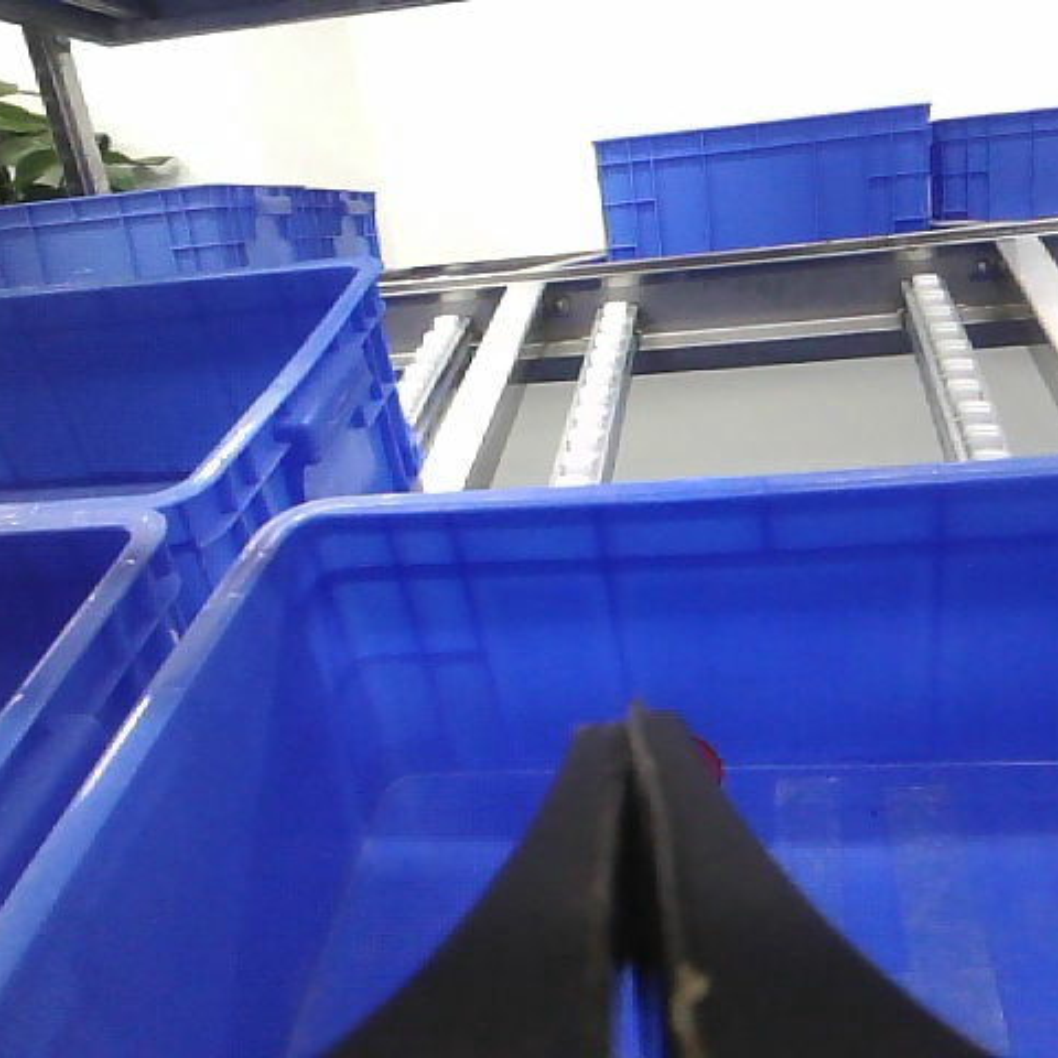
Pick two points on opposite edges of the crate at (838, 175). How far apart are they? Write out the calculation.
Actual size ≈ 38.7 cm
Opposite edges: (605, 200), (925, 166)
Apparent size = √((925 − 605)² + (200 − 166)²) = 322 px
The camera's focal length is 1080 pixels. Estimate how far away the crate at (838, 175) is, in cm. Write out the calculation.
Depth = focal length × actual size / apparent size = 1080 × 38.7 / 322 = 129.8 cm
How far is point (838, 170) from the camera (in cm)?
131.0
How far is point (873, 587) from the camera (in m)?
0.451
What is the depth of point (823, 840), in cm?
47.4
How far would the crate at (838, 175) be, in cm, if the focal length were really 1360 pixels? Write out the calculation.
Depth = focal length × actual size / apparent size = 1360 × 38.7 / 322 = 163.5 cm
